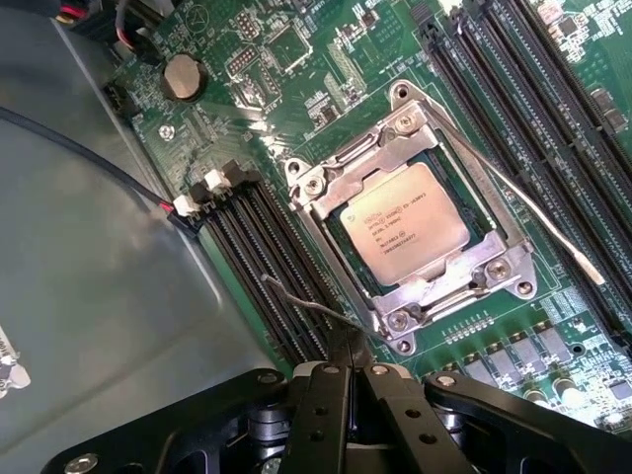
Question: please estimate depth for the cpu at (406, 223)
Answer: 0.161 meters

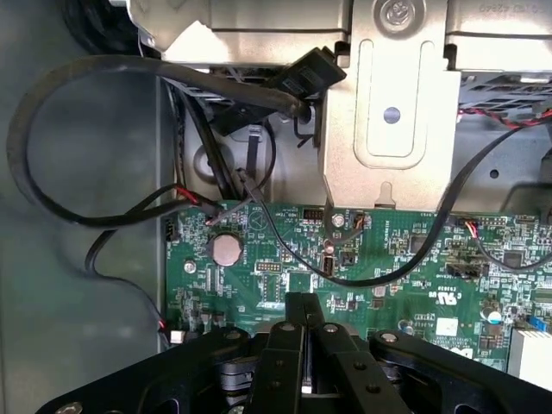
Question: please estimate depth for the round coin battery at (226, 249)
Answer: 0.218 meters

